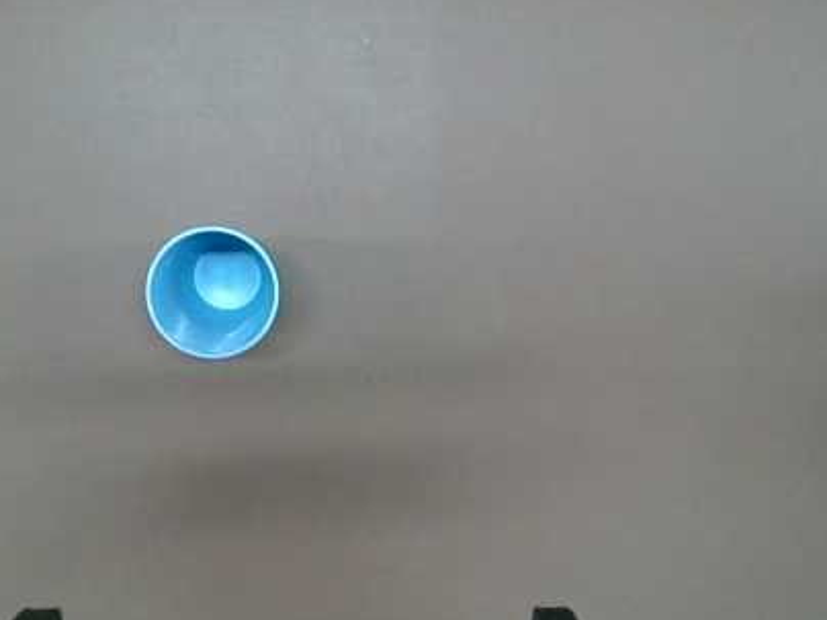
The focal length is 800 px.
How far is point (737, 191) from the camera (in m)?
0.588
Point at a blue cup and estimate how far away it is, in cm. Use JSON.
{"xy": [213, 285], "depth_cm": 57.1}
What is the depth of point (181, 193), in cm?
56.0
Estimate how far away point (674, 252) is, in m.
0.594
